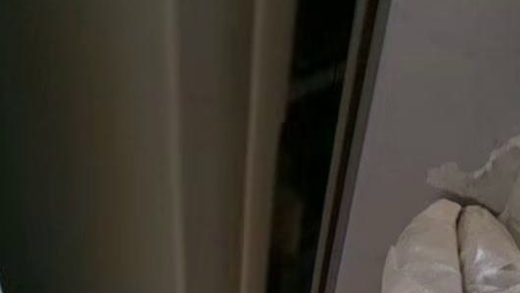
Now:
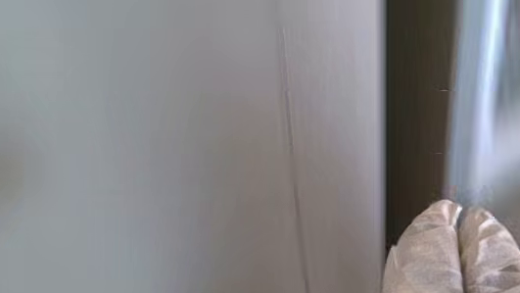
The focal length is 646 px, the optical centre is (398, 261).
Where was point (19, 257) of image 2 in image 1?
out of view
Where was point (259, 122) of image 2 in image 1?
out of view
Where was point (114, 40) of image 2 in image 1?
out of view
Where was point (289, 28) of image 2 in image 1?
out of view
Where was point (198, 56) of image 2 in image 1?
out of view
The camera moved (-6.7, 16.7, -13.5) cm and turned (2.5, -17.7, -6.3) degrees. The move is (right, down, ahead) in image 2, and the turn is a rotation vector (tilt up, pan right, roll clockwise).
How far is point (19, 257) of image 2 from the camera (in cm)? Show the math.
In image 1: out of view, so can't triangulate
Estimated depth ≈ 24.5 cm
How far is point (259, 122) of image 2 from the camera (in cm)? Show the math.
In image 1: out of view, so can't triangulate
Estimated depth ≈ 29.3 cm
